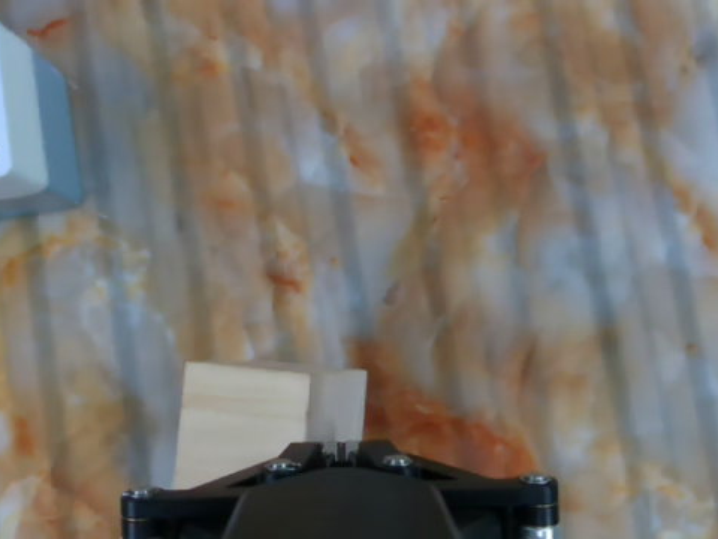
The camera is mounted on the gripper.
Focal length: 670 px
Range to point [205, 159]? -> Approximately 35.1cm.
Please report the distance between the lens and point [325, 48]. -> Approximately 35.5cm.
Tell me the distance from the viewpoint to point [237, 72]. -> Approximately 35.4cm.
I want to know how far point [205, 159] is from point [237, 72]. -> Approximately 4.9cm.
